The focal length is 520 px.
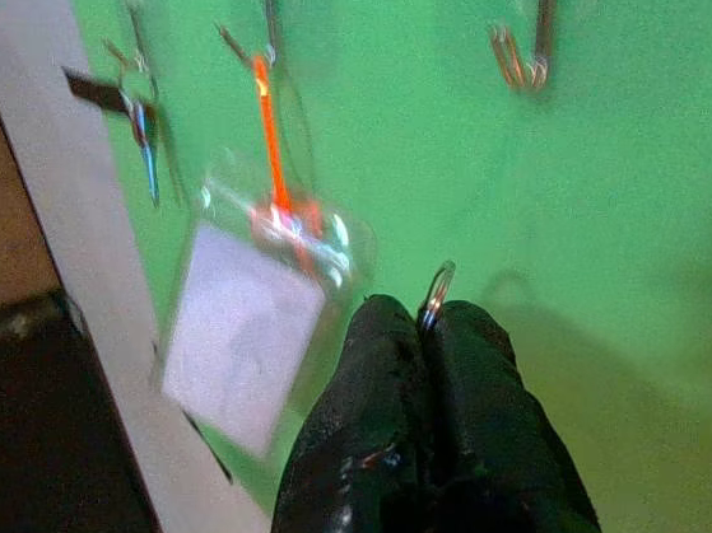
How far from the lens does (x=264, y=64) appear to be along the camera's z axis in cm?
16.9

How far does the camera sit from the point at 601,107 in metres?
0.094

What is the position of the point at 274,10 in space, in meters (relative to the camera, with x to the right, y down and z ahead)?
(-0.024, -0.077, 0.156)

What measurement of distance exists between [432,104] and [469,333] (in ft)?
0.202

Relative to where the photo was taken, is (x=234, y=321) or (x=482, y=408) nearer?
(x=482, y=408)

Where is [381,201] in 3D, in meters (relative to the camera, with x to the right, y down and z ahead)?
(0.007, -0.019, 0.149)

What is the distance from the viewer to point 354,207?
0.160 m

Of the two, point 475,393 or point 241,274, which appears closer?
point 475,393

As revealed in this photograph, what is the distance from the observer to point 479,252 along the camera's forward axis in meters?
0.126

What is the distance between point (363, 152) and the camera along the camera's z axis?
148 mm

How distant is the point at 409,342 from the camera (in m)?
0.079

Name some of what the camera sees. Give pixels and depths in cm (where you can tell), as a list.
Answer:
- green board (628, 229): 9.7 cm
- key ring (436, 294)
- empty hook (535, 71): 10.1 cm

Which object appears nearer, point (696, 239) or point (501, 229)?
point (696, 239)

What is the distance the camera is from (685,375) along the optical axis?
3.84 inches

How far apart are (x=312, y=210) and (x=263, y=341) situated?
0.053m

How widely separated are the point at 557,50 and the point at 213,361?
0.165m

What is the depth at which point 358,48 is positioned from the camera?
0.136 meters
